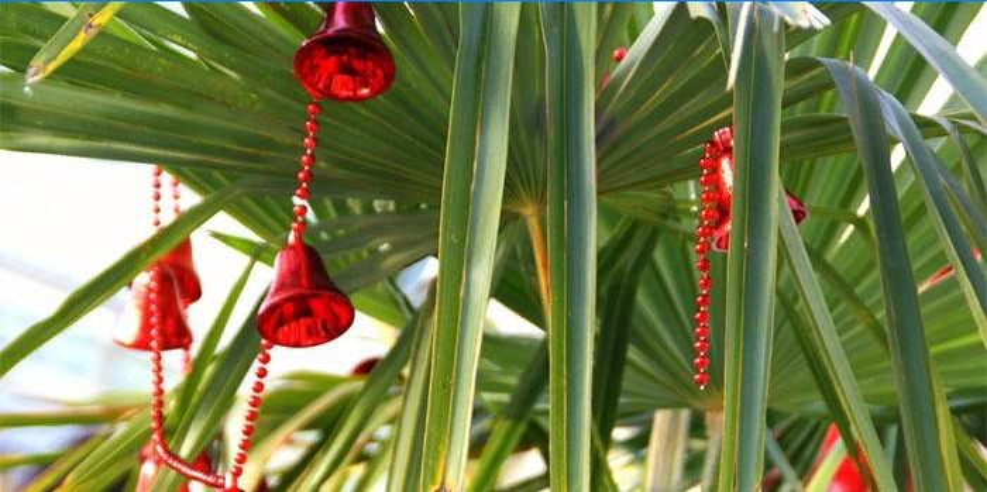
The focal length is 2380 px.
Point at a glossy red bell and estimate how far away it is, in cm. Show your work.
Location: (302, 300)
Edge pixels: (295, 240), (309, 346)
Apparent size = sqrt((309 - 295)^2 + (346 - 240)^2) = 107 px
True size: about 5.0 cm
Depth = focal length * true size / apparent size = 2380 * 5.0 / 107 = 111.2 cm
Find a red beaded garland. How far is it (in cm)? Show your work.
Location: (704, 243)
Edge pixels: (698, 384), (718, 130)
Apparent size = sqrt((718 - 698)^2 + (384 - 130)^2) = 255 px
True size: about 11.9 cm
Depth = focal length * true size / apparent size = 2380 * 11.9 / 255 = 111.1 cm
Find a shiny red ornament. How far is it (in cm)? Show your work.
Location: (726, 188)
Edge pixels: (711, 140), (729, 246)
Apparent size = sqrt((729 - 711)^2 + (246 - 140)^2) = 108 px
True size: about 5.1 cm
Depth = focal length * true size / apparent size = 2380 * 5.1 / 108 = 112.4 cm
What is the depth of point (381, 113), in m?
1.14
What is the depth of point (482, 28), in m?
0.96
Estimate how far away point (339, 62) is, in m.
1.05
